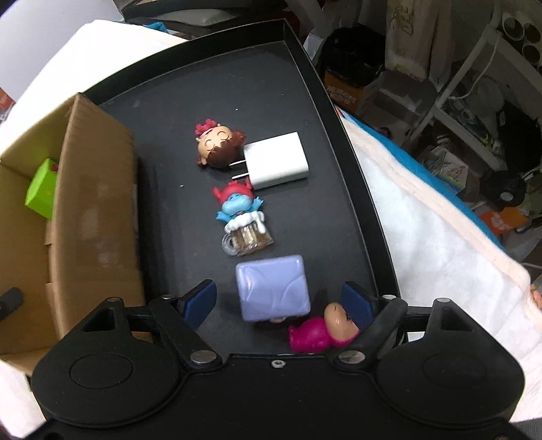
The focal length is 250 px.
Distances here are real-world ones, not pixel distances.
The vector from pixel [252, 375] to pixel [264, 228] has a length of 13.3cm.
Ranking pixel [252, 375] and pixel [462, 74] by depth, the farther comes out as pixel [462, 74].
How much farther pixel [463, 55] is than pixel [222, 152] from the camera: 11.8cm.
